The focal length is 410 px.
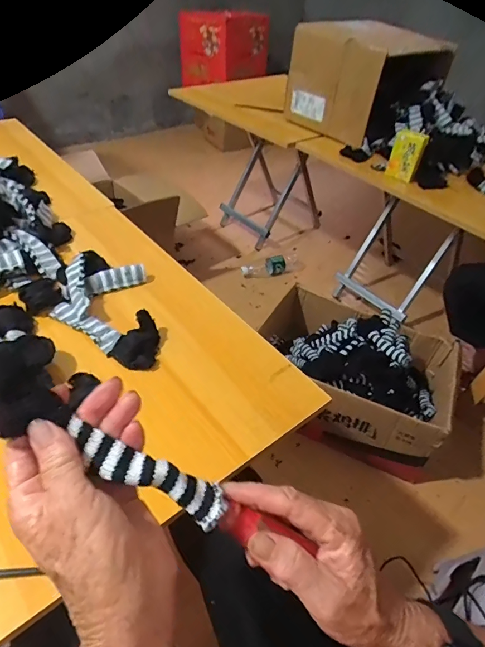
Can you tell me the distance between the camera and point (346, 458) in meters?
1.027

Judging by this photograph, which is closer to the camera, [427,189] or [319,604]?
[319,604]

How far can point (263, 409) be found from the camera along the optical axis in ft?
1.662

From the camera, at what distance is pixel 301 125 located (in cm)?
124.6

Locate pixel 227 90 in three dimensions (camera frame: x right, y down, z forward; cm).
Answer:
(-5.0, -78.8, 140.0)

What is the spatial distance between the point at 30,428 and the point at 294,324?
102.9 cm

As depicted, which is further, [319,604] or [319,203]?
[319,203]

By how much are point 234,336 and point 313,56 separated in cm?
90.2

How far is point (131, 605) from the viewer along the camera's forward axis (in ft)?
0.685

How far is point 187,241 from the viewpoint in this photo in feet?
5.481

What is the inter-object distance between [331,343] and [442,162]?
519mm

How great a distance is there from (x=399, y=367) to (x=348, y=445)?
0.756ft

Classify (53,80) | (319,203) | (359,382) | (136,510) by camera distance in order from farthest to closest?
1. (53,80)
2. (319,203)
3. (359,382)
4. (136,510)

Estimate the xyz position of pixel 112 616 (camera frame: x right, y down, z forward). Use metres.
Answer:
(-0.064, 0.144, 0.203)

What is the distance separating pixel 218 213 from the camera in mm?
1753

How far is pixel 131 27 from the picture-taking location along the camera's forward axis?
1.991 meters

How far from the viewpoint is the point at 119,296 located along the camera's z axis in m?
0.636

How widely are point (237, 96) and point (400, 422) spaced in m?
1.160

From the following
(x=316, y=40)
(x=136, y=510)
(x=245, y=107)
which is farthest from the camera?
(x=245, y=107)

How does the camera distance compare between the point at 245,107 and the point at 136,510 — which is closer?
the point at 136,510

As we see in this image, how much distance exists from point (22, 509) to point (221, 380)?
1.036 ft

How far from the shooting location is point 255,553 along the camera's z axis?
26.4cm

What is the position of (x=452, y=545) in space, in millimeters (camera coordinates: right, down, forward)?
(472, 498, 928)
